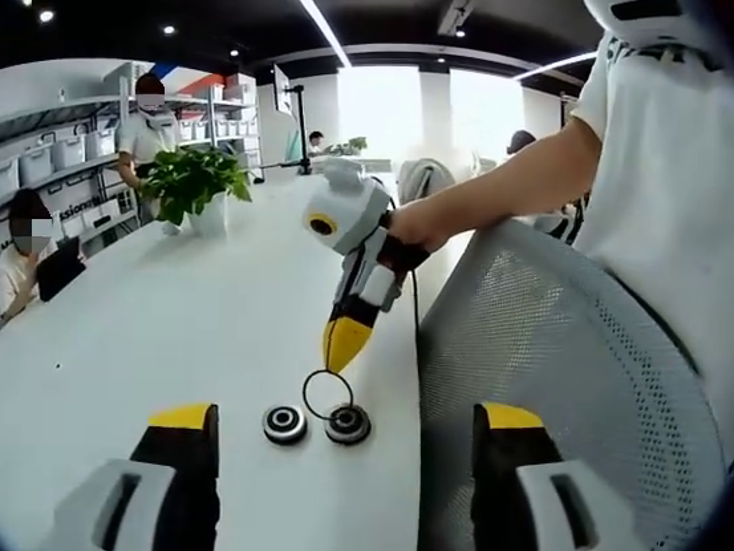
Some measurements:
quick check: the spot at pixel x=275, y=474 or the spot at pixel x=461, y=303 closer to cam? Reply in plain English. The closer one is the spot at pixel x=275, y=474.
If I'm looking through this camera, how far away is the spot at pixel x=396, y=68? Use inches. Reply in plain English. 179.9 in or so.
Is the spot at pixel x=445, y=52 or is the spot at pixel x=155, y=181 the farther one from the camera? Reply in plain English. My answer is the spot at pixel x=445, y=52.
